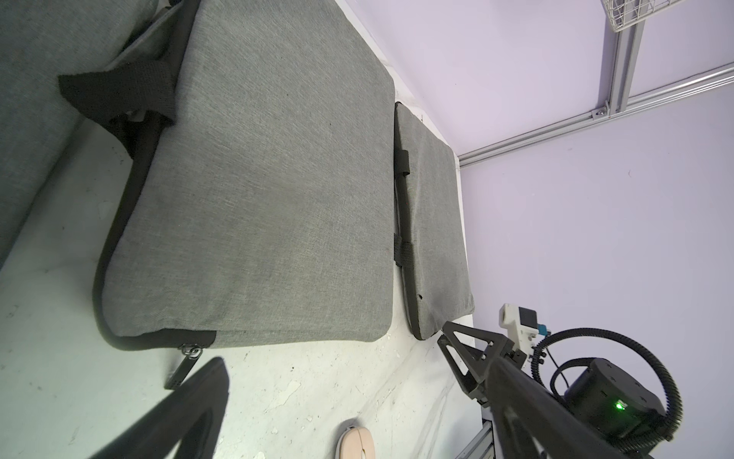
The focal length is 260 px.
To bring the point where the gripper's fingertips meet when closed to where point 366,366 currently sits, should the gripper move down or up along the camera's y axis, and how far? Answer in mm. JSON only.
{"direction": "down", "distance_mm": 117}

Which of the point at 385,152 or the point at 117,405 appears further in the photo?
the point at 385,152

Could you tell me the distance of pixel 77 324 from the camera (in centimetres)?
14.5

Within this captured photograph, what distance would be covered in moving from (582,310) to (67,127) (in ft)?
2.97

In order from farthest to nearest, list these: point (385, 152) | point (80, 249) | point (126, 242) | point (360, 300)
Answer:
point (385, 152) → point (360, 300) → point (80, 249) → point (126, 242)

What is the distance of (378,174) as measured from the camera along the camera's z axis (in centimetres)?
34.6

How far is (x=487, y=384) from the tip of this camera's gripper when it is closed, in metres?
0.05

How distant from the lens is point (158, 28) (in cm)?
16.5

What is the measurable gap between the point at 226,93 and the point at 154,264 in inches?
4.41

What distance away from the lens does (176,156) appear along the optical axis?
0.14 metres

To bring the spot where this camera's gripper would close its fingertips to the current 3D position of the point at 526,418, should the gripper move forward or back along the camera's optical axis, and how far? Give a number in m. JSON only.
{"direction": "back", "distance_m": 0.019}

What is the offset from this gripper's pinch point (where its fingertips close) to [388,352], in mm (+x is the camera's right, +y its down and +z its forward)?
(37, 121, 277)

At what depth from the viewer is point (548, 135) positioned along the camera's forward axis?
76.0cm

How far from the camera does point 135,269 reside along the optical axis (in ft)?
0.42

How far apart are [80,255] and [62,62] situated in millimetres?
98

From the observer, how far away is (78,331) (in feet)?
0.48

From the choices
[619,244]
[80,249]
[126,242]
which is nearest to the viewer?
[126,242]

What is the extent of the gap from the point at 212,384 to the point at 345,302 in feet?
0.62

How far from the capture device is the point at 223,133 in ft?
0.56

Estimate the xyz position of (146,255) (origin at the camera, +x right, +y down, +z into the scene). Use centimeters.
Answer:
(-11.2, 1.4, 13.2)

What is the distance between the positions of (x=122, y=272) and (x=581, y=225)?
90.0 centimetres

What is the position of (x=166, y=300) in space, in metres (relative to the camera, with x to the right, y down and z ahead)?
(-0.109, 0.038, 0.143)

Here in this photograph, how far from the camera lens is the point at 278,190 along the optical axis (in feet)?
0.66

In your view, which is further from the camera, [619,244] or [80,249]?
[619,244]

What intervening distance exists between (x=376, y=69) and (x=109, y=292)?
0.39 meters

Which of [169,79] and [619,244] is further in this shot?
[619,244]

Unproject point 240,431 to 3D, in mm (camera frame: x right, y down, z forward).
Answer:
(-97, 152, 203)
